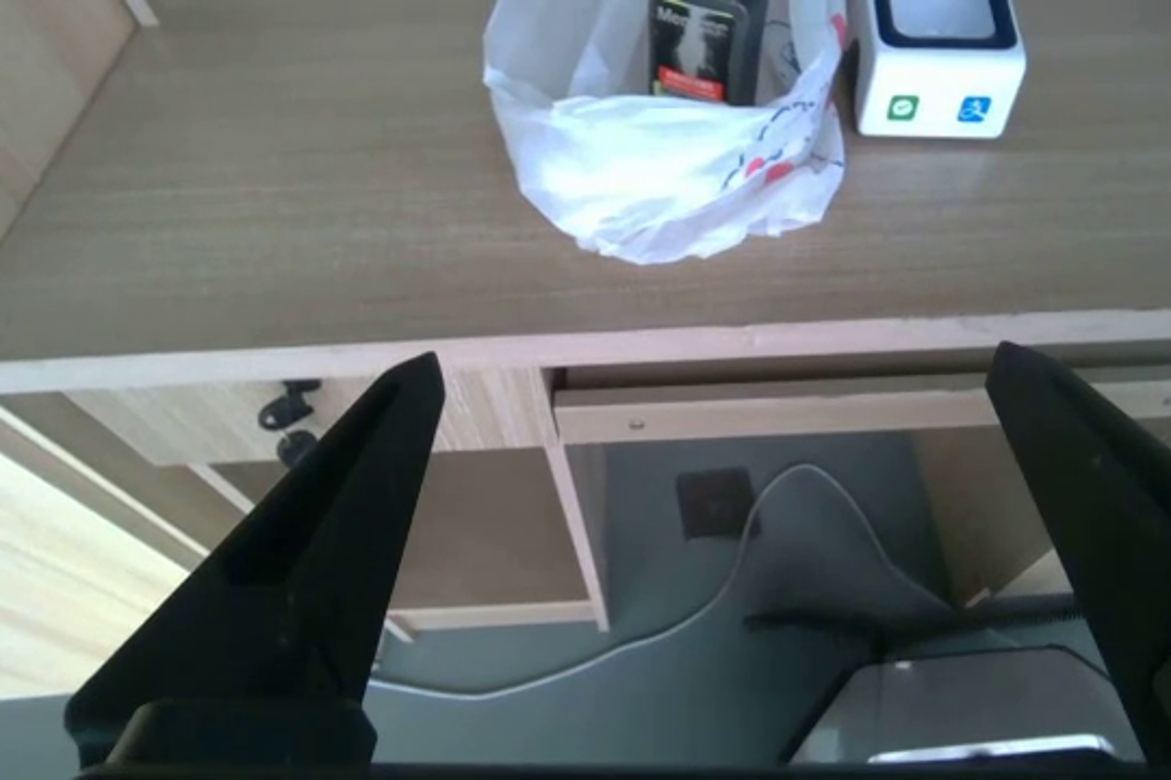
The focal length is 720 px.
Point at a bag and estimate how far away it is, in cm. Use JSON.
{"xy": [668, 176], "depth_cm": 37.0}
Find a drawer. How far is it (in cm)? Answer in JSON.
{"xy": [822, 401], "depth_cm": 49.2}
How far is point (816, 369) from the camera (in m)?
0.497
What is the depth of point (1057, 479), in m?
0.109
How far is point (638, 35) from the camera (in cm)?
48.0
